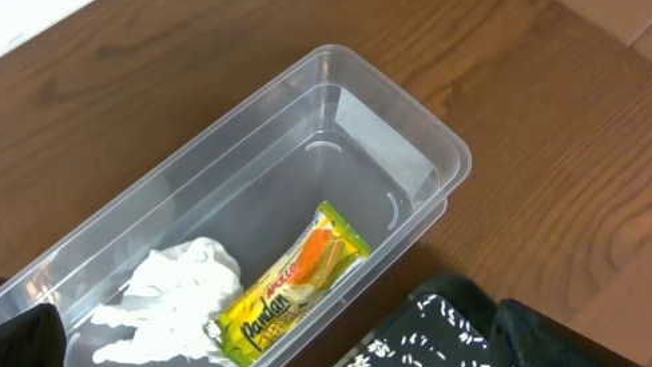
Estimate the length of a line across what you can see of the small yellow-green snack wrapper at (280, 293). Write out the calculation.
Real size: about 13.2 cm
Edge pixels: (223, 351), (348, 226)
Size in the image = sqrt((348 - 223)^2 + (351 - 226)^2) = 177 px
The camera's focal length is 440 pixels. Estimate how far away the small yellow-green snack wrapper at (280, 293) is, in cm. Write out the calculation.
Depth = focal length * real size / size in the image = 440 * 13.2 / 177 = 32.8 cm
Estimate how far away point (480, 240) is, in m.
0.348
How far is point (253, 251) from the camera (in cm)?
35.4
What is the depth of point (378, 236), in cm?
35.1
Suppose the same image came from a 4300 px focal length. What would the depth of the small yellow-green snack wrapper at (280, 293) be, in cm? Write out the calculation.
Depth = focal length * real size / size in the image = 4300 * 13.2 / 177 = 320.7 cm
